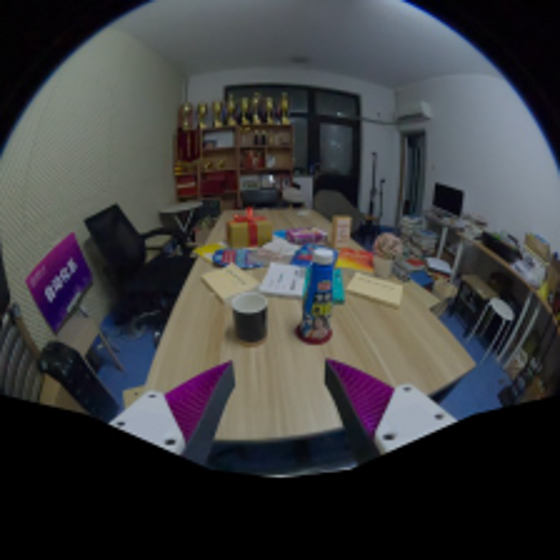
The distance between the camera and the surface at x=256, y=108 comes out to 8.4 feet.
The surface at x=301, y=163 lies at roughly 10.9 feet from the camera.
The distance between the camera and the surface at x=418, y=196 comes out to 10.4 feet.
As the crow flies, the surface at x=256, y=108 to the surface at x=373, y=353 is 11.6 feet.
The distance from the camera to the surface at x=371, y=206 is 12.3 feet.
